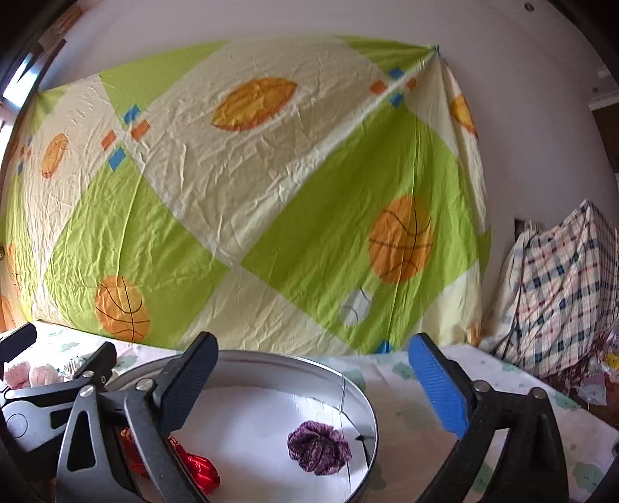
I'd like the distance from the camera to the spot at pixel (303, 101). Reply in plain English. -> The spot at pixel (303, 101) sits 35.2 cm from the camera.
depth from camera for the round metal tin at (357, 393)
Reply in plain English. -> Along the camera's viewing axis, the round metal tin at (357, 393) is 21.1 cm out.
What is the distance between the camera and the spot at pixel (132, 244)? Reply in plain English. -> In this image, the depth of the spot at pixel (132, 244) is roughly 33.2 cm.
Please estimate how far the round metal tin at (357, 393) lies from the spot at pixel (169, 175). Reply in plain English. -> As the crow flies, the round metal tin at (357, 393) to the spot at pixel (169, 175) is 42.2 cm.
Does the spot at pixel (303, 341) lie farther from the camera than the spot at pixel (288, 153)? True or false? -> True.
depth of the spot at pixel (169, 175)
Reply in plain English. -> Looking through the camera, the spot at pixel (169, 175) is about 33.1 cm away.
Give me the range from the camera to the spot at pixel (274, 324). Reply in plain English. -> The depth at the spot at pixel (274, 324) is 41.3 cm.
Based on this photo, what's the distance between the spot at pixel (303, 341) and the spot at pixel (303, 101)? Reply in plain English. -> From the spot at pixel (303, 341) to the spot at pixel (303, 101) it is 43.6 cm.
